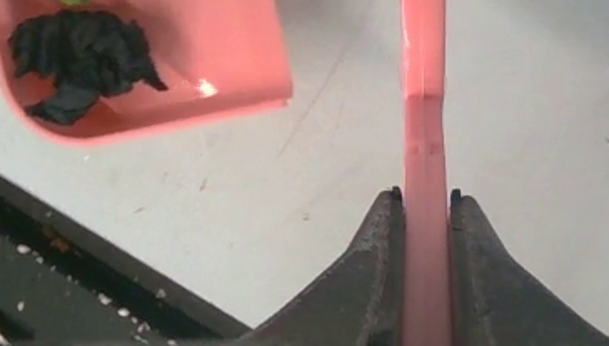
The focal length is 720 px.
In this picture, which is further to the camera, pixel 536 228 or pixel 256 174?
pixel 256 174

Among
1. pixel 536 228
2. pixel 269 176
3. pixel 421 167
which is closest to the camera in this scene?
pixel 421 167

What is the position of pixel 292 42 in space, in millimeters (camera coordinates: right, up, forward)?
(-5, 68, 380)

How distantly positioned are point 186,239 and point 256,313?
56 millimetres

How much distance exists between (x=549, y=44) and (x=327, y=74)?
11.6 centimetres

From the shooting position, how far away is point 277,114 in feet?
1.277

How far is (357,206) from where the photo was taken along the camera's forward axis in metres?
0.387

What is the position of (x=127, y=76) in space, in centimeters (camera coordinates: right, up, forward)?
(-7.8, 4.4, 34.3)

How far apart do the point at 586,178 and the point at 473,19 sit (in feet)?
0.329

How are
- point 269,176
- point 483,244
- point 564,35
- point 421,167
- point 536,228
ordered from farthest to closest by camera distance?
point 269,176
point 536,228
point 564,35
point 421,167
point 483,244

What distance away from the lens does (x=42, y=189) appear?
43.3 centimetres

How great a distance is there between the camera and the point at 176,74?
353mm

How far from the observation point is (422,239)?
11.3 centimetres

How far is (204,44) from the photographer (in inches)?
13.57

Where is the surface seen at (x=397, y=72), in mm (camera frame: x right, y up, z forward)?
(49, 52, 368)

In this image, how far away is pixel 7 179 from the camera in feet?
1.450

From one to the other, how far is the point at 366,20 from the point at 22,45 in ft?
0.520

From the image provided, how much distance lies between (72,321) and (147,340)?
0.044m

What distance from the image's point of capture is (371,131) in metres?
0.378

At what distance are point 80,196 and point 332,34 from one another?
6.66 inches

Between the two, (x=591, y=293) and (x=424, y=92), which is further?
(x=591, y=293)

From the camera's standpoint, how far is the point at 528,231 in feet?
1.199
